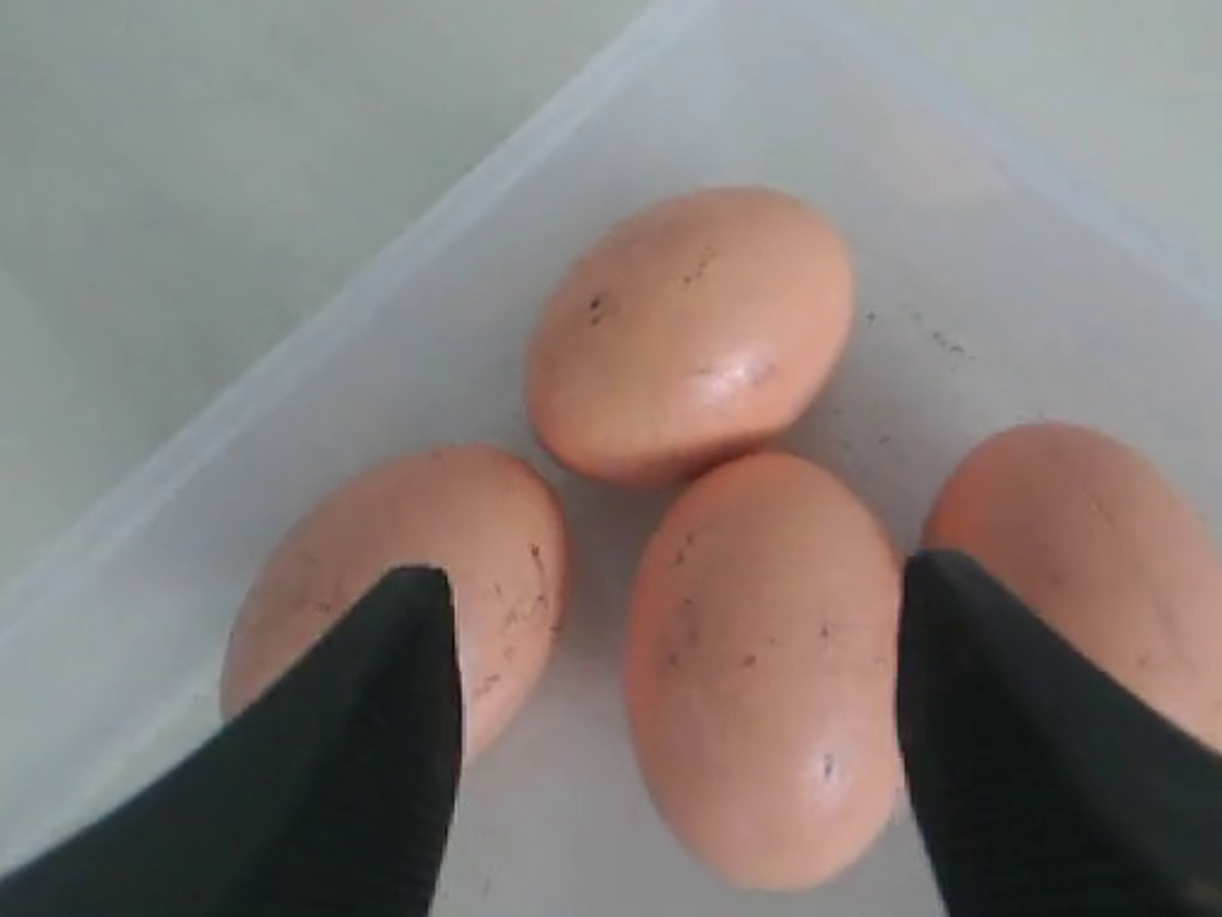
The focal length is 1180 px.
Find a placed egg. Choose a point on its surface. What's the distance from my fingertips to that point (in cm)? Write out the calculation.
Where the fingertips would meet: pixel (674, 650), depth ~ 12.0 cm
Placed egg: pixel (763, 634), depth ~ 15.2 cm
Ahead = object depth - fingertip depth = 15.2 - 12.0 = 3.2 cm
Right of the fingertips ~ 1.2 cm
Down from the fingertips ~ 0.7 cm
Total distance = sqrt(ahead**2 + right**2 + down**2) = sqrt(3.2**2 + 1.2**2 + 0.7**2) = 3.5 cm
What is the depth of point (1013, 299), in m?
0.216
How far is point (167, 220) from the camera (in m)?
0.232
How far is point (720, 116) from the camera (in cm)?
23.3
